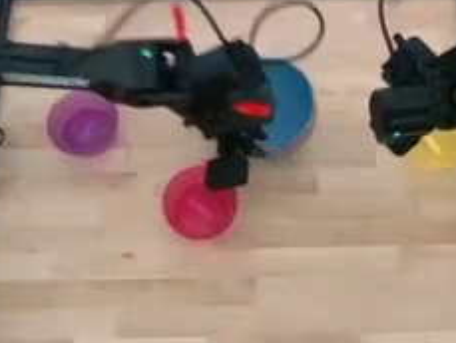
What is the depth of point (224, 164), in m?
0.809
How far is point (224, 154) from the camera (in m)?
0.817
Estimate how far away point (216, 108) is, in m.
0.799
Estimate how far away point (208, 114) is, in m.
0.801
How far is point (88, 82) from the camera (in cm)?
71.1
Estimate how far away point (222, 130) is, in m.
0.826
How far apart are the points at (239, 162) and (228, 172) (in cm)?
2.0
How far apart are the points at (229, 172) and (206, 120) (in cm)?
7.2
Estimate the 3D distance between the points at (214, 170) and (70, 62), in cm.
23.4
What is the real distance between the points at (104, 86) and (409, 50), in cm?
37.5
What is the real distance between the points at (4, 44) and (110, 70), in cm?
11.6
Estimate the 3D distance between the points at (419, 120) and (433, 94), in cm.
3.3
